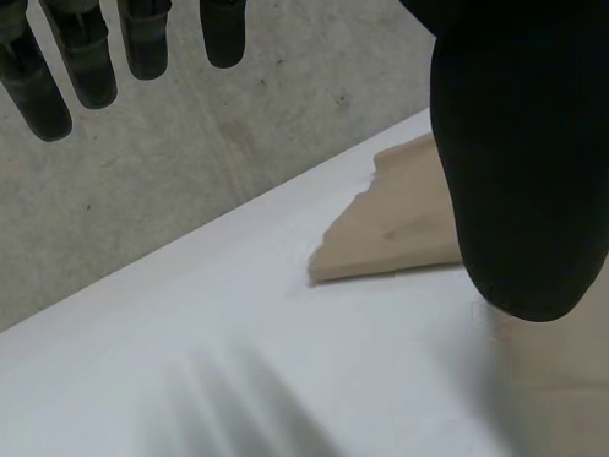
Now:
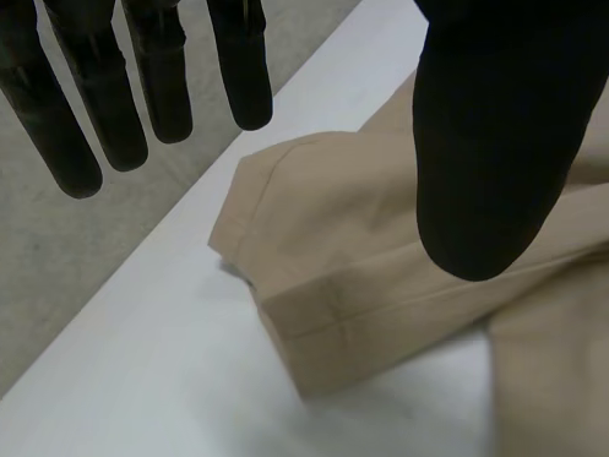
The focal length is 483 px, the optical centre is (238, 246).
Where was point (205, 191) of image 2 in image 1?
[254, 211]
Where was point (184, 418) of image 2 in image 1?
[142, 398]
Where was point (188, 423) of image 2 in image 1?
[143, 403]
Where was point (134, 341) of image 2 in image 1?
[135, 318]
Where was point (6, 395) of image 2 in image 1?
[15, 326]
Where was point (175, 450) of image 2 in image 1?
[122, 421]
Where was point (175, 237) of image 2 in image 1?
[211, 242]
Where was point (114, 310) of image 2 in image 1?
[132, 286]
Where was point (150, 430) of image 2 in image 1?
[111, 398]
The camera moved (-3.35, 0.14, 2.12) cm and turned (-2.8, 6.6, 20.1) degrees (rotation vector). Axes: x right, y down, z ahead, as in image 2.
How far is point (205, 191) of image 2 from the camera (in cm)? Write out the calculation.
Match in image 1: (254, 211)
Lens distortion: small
With the camera's turn undone = (254, 211) rotated by (2.8, -6.6, -20.1) degrees = (182, 194)
Shift in x = 182 − 205 = -23 px
Pixels from centre = 182 − 238 = -56 px
Depth = (focal length × move right − pixels from centre × move ahead) ÷ shift = (483 × (-3.35) − (-56) × 2.12) ÷ (-23) = (-1618.05 − (-118.72)) ÷ (-23) = -1499.33 ÷ (-23) = 65.2 cm
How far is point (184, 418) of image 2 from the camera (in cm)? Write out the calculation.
Match in image 1: (142, 398)
Lens distortion: small
With the camera's turn undone = (142, 398) rotated by (2.8, -6.6, -20.1) degrees = (141, 409)
Shift in x = 141 − 184 = -43 px
Pixels from centre = 141 − 238 = -97 px
Depth = (focal length × move right − pixels from centre × move ahead) ÷ shift = (483 × (-3.35) − (-97) × 2.12) ÷ (-43) = (-1618.05 − (-205.64)) ÷ (-43) = -1412.41 ÷ (-43) = 32.8 cm
